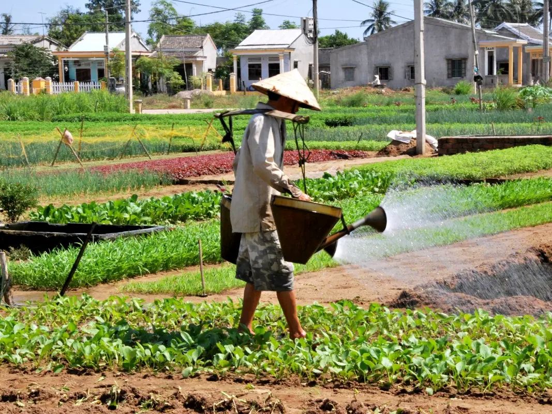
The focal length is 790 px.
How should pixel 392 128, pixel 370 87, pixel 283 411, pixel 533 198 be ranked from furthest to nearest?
pixel 370 87 > pixel 392 128 > pixel 533 198 > pixel 283 411

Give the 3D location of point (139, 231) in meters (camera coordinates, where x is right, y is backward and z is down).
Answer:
(-1.60, -9.34, 0.28)

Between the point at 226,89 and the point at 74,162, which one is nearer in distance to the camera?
the point at 74,162

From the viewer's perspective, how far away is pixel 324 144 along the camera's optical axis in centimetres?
2292

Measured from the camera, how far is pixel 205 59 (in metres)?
65.7

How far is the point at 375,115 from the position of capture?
107 feet

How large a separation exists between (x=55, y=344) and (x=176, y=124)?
26.1 m

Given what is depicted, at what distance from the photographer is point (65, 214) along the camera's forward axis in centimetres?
1039

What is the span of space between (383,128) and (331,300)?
20324mm

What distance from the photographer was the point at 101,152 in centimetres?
2122

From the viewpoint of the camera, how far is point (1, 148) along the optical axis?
20.2 meters

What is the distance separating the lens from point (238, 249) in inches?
216

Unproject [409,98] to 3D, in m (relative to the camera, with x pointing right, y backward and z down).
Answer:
(7.84, -46.50, -6.34)

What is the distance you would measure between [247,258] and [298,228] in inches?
20.6

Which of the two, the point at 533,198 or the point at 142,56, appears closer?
the point at 533,198

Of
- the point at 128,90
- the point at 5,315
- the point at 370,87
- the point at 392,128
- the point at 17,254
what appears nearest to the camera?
the point at 5,315

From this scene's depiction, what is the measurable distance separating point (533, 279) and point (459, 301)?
180 cm

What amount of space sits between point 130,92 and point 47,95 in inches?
154

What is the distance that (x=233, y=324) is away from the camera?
5.58 meters

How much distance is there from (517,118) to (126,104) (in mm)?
19903

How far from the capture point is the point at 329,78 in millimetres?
64438

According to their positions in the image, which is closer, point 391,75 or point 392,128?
point 392,128

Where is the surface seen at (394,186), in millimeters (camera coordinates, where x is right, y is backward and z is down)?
(2043, -13648, -351)
